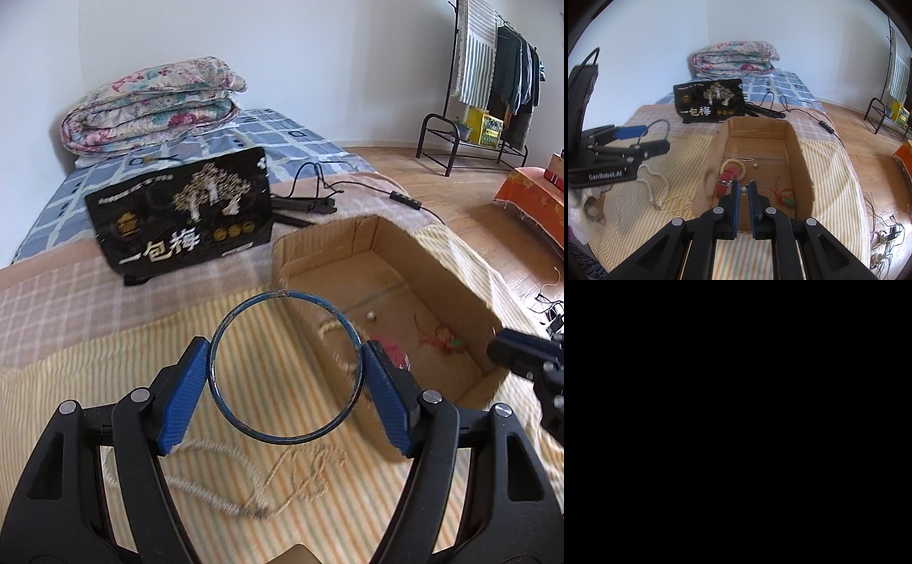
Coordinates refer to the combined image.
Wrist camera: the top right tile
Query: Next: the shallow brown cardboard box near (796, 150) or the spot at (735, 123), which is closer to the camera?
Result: the shallow brown cardboard box near (796, 150)
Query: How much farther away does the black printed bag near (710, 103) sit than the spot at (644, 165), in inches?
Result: 3.8 inches
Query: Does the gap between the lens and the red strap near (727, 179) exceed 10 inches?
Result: no
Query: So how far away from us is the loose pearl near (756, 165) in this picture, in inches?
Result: 11.4 inches
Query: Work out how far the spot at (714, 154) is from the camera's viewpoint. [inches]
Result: 10.5 inches
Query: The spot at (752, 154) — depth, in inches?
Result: 12.4 inches
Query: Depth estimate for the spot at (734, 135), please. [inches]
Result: 14.3 inches
